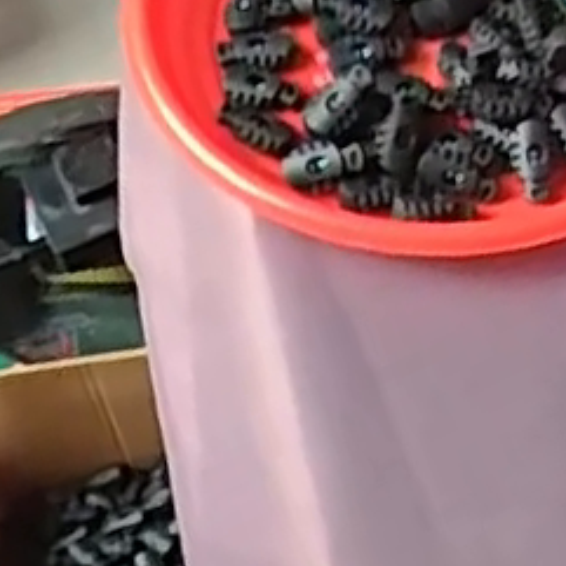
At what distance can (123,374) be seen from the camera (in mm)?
898

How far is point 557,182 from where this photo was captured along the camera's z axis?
472 millimetres

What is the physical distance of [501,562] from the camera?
1.351 feet

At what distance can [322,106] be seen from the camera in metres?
0.481

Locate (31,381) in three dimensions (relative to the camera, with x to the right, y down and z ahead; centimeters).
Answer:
(-15.7, 6.2, 87.8)

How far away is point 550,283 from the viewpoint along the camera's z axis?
45.2 cm

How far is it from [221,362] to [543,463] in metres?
0.121

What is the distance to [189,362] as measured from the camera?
0.500 m

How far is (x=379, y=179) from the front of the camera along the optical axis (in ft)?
1.549

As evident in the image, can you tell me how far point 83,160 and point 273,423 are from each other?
1.650ft

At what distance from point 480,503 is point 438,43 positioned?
18.1cm

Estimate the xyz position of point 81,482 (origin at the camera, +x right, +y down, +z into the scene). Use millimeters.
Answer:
(-143, 142, 993)

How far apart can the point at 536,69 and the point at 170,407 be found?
0.180 m

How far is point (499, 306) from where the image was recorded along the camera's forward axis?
447mm

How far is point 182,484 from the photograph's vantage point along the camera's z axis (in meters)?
0.489

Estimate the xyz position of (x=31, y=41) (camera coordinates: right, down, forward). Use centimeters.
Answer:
(-23.2, -22.5, 128.5)
